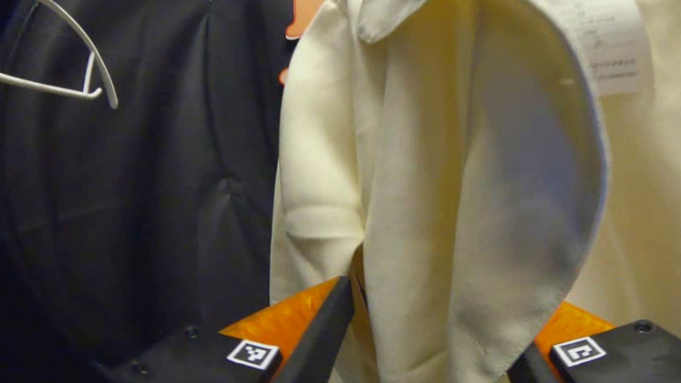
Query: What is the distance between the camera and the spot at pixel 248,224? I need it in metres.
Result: 0.871 m
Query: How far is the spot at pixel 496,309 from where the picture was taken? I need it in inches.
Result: 3.0 in
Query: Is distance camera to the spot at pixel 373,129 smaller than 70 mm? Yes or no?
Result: No
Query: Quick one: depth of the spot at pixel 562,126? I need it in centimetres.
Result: 5.5 cm
